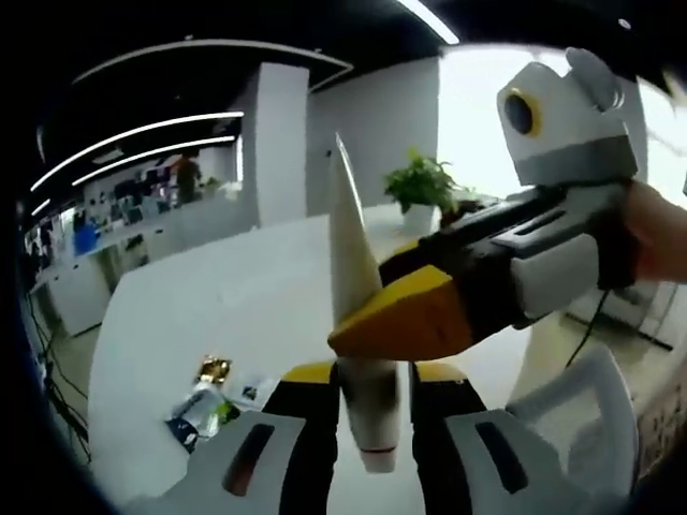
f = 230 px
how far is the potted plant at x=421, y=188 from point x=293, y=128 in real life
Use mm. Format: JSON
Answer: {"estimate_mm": 2249}
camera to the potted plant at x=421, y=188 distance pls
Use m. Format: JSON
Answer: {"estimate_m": 0.912}
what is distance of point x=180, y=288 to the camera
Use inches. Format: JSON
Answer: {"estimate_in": 20.4}
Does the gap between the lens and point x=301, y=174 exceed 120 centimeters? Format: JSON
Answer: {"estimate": true}
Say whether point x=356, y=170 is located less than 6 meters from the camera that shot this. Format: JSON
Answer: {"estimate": true}
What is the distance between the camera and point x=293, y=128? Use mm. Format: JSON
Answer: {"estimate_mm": 2333}
